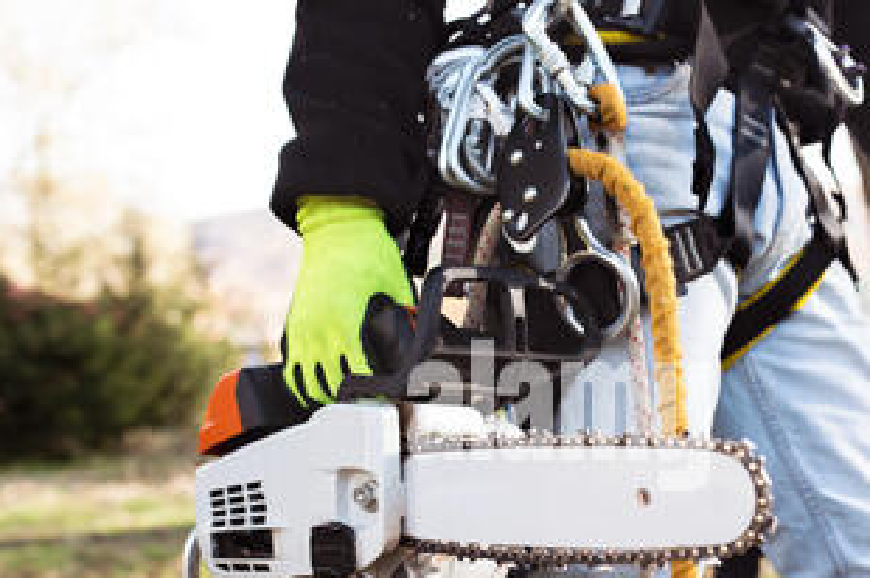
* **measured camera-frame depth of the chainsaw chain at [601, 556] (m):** 1.2
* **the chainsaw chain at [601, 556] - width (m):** 0.1
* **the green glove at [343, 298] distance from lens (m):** 1.3
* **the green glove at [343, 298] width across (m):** 0.1
